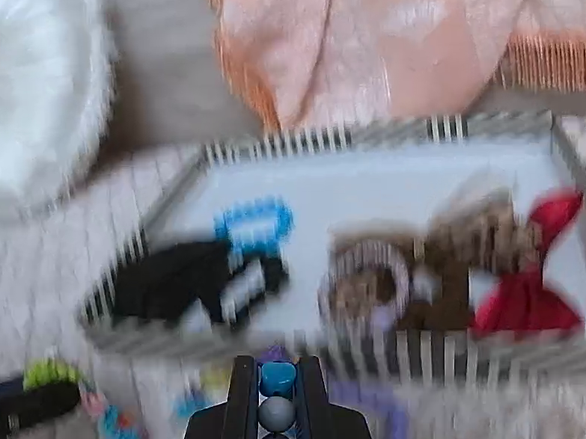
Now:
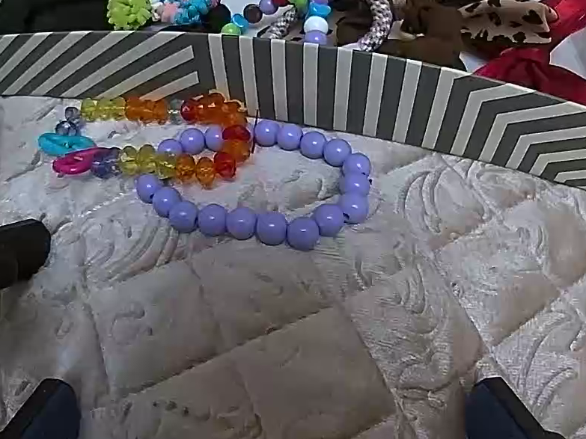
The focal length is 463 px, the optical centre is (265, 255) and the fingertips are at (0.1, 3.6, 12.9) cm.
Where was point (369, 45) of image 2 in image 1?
[395, 318]
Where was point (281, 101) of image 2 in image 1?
[341, 368]
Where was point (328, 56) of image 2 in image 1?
[367, 345]
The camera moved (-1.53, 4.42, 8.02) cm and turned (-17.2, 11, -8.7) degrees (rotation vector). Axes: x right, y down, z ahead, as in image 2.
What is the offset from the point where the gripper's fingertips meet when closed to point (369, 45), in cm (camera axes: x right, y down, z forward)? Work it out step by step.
Match in image 1: (395, 318)
Lens distortion: too large to triangulate
Estimated depth ≈ 15.8 cm
Right of the camera ≈ 3.9 cm
Down from the camera ≈ -7.9 cm
Offset = (right, down, depth) - fingertips = (3.9, -7.9, 15.8) - (0.1, 3.6, 12.9) = (3.8, -11.5, 2.9) cm
Between the fingers? no
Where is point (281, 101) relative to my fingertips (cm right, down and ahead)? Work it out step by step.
Match in image 1: (341, 368)
Lens distortion: too large to triangulate
Estimated depth ≈ 16.0 cm
Right of the camera ≈ 0.6 cm
Down from the camera ≈ -5.5 cm
Offset = (right, down, depth) - fingertips = (0.6, -5.5, 16.0) - (0.1, 3.6, 12.9) = (0.5, -9.1, 3.1) cm
Between the fingers? no
